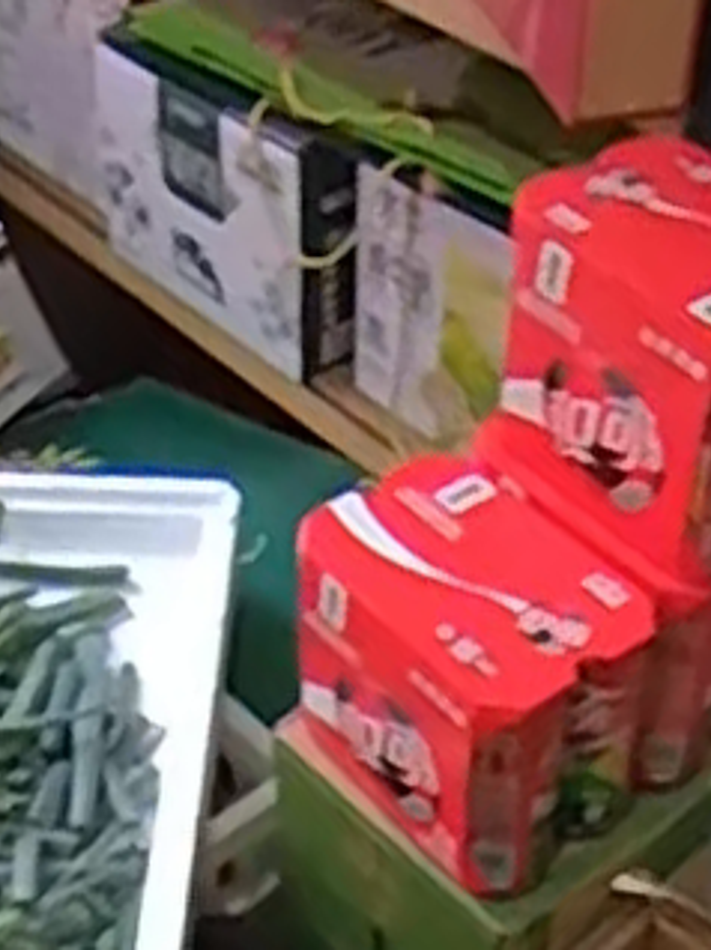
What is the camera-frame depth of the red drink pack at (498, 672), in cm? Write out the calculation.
Opposite edges: (475, 461), (475, 895)
True size parallel to the image plane ≈ 23.2 cm
Size in pixels = 895 - 461 = 434 px
Focal length ≈ 1810 px
Depth = focal length · true size / size in pixels = 1810 · 23.2 / 434 = 96.8 cm
